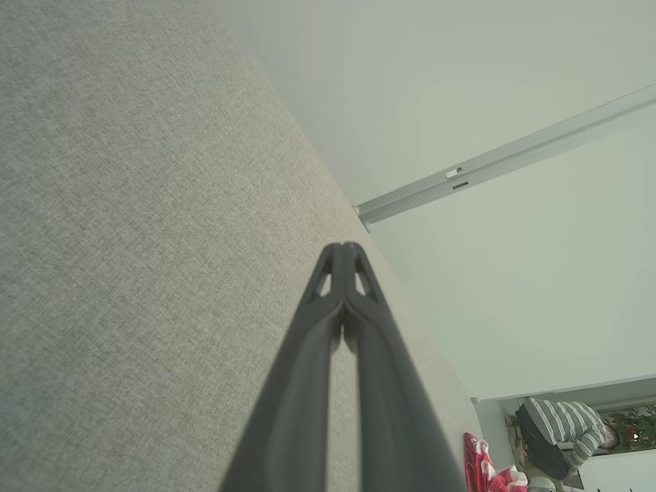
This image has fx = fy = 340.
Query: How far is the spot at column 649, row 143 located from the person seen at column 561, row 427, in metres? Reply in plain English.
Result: In the real scene, the spot at column 649, row 143 and the person seen at column 561, row 427 are separated by 2.794 m, point to point.
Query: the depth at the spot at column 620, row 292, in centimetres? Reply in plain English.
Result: The camera is separated from the spot at column 620, row 292 by 85.3 cm.
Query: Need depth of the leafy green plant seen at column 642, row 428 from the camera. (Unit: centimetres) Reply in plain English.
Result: The camera is separated from the leafy green plant seen at column 642, row 428 by 295.7 cm.
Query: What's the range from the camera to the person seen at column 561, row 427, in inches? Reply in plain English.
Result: Seen from the camera, the person seen at column 561, row 427 lies at a depth of 100.5 in.
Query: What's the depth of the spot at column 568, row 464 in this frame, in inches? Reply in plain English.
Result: The spot at column 568, row 464 sits 98.3 in from the camera.
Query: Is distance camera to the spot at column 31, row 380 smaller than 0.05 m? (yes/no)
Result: no
